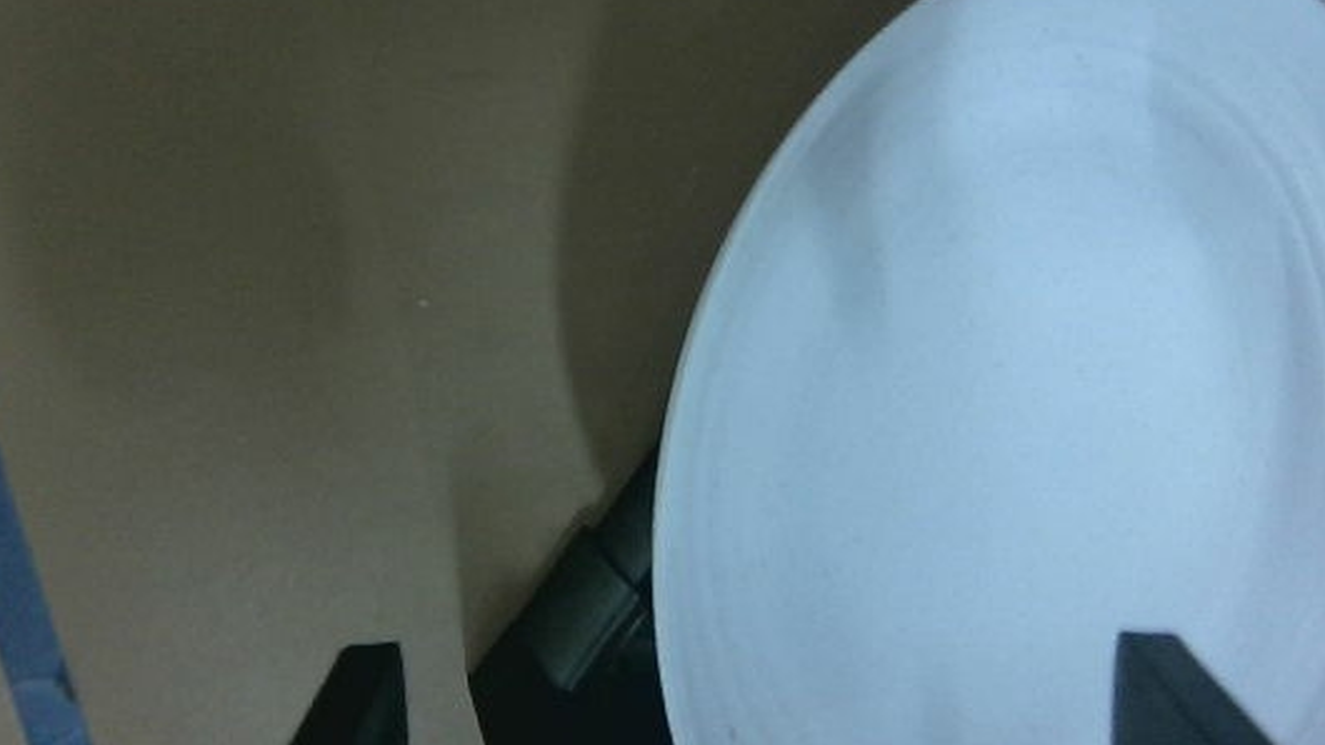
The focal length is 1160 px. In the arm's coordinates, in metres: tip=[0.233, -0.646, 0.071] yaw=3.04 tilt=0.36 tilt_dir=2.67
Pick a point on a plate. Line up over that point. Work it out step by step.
Plate: pixel (1066, 353)
Going straight down, the gripper lands at: (684, 577)
Offset right in the image ≈ 0.095 m
Offset up in the image ≈ 0.016 m
Image right, in the arm's axes = (cos(yaw), sin(yaw)) = (cos(3.04), sin(3.04)) = (-0.995, 0.101)
Image up, in the arm's axes = (-sin(yaw), cos(yaw)) = (-0.101, -0.995)
Move = offset right × image right + offset up × image up = 0.095 × (-0.995, 0.101) + 0.016 × (-0.101, -0.995) = (-0.096, -0.006) m
Goal = tip + move = (0.233, -0.646) + (-0.096, -0.006) = (0.137, -0.652) m
Distance to move = √((-0.096)² + (-0.006)²) = 0.096 m
Lined up to begin with (within 0.02 m)? 0.096 ≥ 0.02, so no
